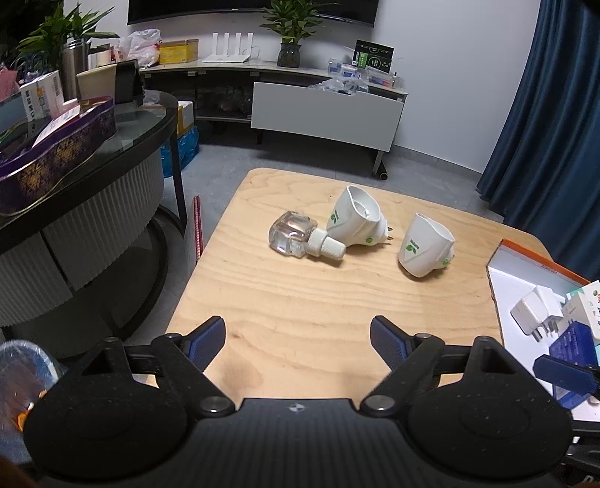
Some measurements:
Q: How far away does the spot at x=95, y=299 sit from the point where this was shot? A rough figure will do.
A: 45 centimeters.
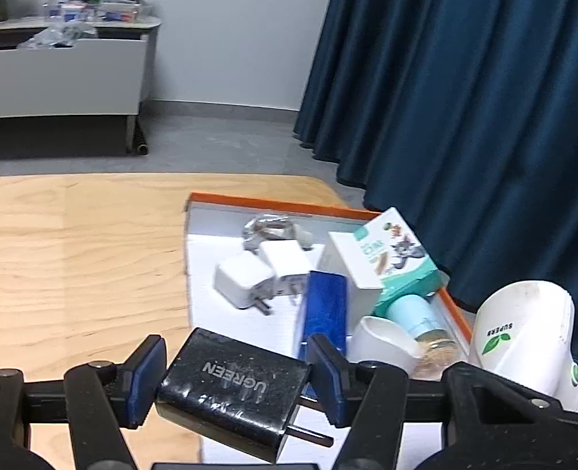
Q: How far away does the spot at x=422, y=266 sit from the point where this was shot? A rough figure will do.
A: 37 centimeters.
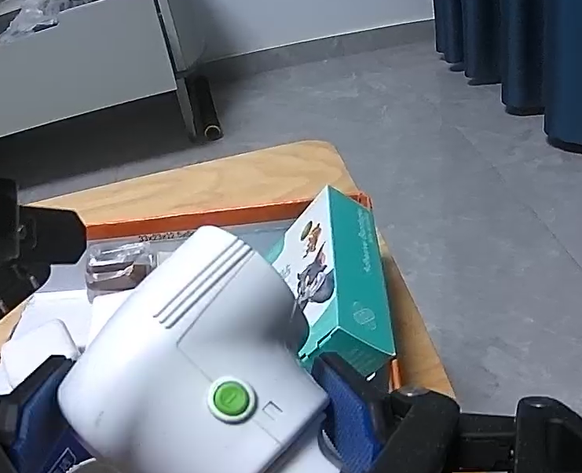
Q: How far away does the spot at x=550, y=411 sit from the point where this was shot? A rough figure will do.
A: 9 centimeters.
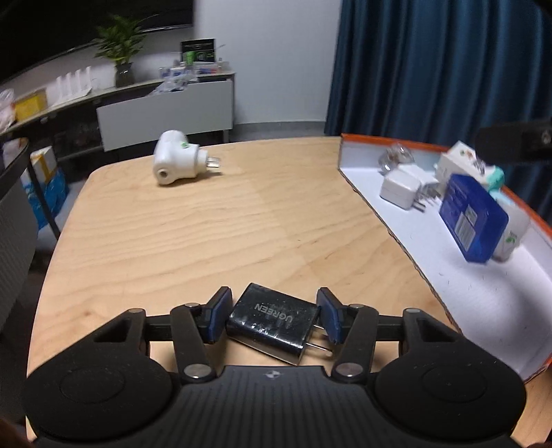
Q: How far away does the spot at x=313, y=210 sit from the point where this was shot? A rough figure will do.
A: 25 centimeters.
